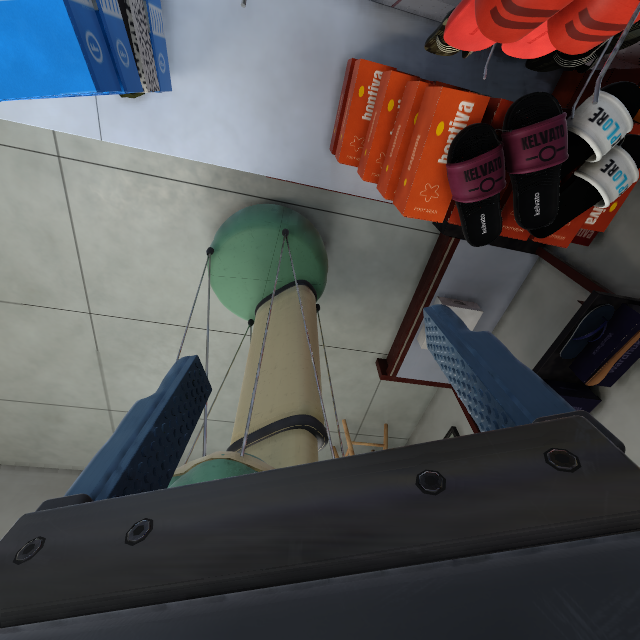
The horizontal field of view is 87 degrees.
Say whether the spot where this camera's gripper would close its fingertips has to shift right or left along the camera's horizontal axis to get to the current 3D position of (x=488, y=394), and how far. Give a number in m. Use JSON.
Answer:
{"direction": "right", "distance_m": 0.048}

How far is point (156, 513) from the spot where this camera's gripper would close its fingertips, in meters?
0.097

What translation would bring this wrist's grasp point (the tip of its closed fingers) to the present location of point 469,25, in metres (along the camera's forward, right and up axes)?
(0.346, 0.225, 0.450)

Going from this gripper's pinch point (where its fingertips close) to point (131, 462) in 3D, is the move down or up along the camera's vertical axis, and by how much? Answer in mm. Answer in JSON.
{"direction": "down", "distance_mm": 27}

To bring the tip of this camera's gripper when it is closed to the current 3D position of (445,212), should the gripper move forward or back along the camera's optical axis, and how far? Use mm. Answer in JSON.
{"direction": "forward", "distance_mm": 660}

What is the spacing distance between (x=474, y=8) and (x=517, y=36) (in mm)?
80

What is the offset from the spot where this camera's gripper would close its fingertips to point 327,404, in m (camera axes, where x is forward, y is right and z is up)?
(2.066, 0.053, -0.543)

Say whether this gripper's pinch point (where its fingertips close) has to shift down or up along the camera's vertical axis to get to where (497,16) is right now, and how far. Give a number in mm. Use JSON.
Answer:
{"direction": "up", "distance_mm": 385}

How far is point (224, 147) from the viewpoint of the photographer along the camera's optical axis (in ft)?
3.932

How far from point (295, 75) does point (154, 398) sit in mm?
1269

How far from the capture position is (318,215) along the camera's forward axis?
4.932 ft

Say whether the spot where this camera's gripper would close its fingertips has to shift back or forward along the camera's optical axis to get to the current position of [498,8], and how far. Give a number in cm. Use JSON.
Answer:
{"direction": "forward", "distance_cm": 25.1}

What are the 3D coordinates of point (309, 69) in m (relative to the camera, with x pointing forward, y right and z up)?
(1.083, -0.034, 0.806)

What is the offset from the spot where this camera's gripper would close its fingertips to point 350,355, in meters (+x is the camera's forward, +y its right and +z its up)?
(1.832, 0.183, -0.196)

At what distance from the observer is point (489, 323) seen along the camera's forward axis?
1708 millimetres

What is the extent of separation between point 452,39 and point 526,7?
0.559ft

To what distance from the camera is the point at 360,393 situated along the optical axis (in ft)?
7.131

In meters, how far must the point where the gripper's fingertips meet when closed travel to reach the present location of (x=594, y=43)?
0.608

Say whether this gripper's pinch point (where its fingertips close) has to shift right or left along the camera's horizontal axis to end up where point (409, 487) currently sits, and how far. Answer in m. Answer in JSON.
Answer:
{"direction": "right", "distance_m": 0.018}

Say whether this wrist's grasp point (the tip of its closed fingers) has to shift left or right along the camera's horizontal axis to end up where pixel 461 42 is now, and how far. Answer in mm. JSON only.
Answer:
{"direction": "right", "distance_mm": 231}
